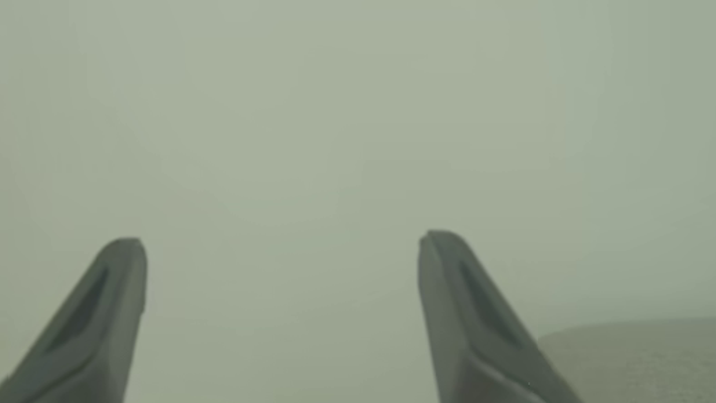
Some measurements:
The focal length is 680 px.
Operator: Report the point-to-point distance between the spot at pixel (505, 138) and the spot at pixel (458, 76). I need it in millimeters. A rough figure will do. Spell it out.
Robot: seventy-two millimetres
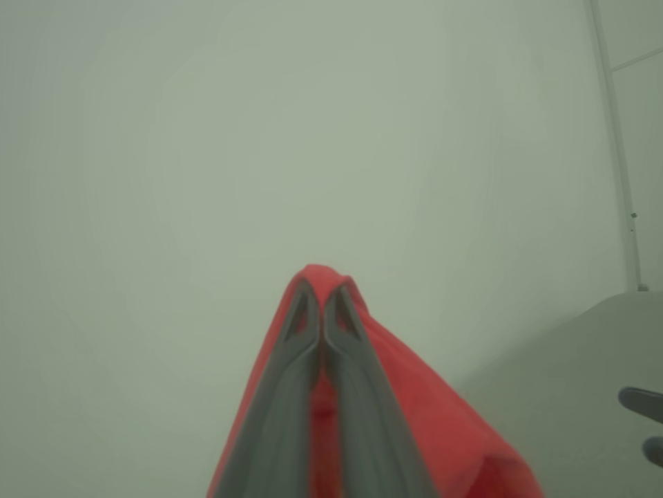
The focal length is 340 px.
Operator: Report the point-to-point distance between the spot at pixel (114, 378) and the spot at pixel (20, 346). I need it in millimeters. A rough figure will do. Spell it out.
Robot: one hundred twenty-seven millimetres
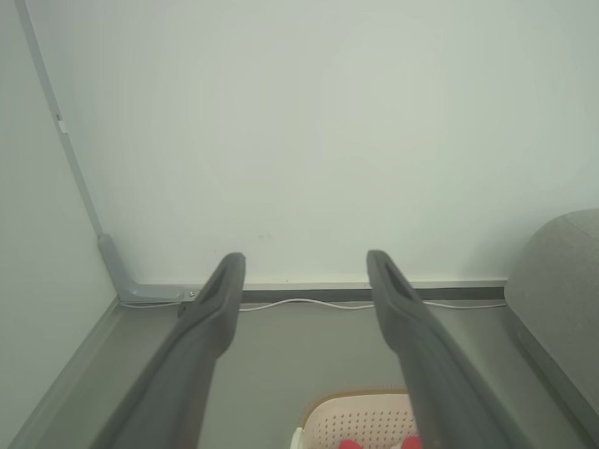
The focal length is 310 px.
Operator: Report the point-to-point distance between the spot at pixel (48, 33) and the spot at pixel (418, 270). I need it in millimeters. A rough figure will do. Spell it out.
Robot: nine hundred thirty millimetres
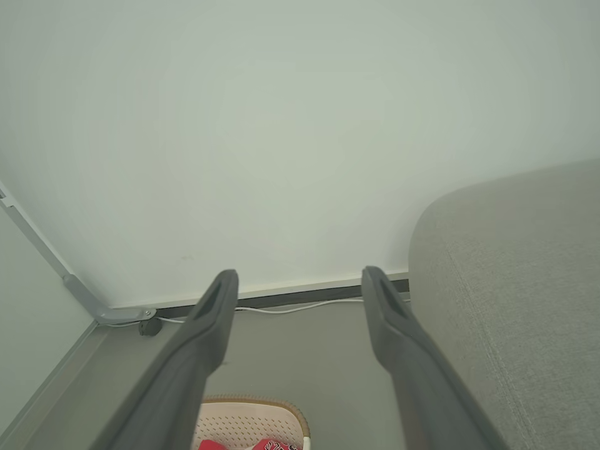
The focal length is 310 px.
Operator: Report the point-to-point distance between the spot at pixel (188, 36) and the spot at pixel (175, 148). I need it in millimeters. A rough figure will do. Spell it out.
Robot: two hundred eighteen millimetres
